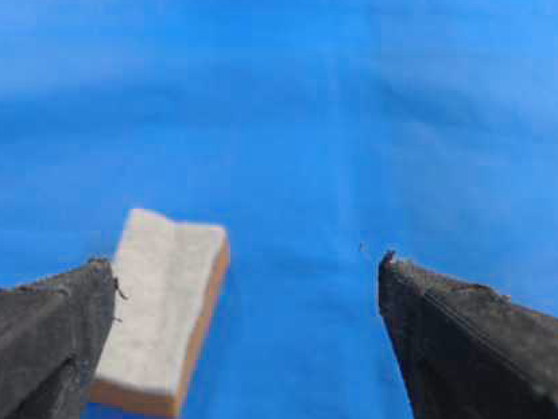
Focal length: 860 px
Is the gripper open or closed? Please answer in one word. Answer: Open
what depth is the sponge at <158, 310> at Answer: approx. 418 millimeters
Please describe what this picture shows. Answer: A rectangular block with a whitish top and orange-brown sides lies on a bright blue surface, with two dark gripper fingers visible at the lower left and right.
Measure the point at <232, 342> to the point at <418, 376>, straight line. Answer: approx. 310 millimeters
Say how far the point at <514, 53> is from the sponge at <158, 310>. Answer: approx. 355 millimeters
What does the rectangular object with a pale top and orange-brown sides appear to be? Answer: A sponge or eraser-like block
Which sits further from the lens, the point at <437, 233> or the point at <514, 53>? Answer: the point at <514, 53>
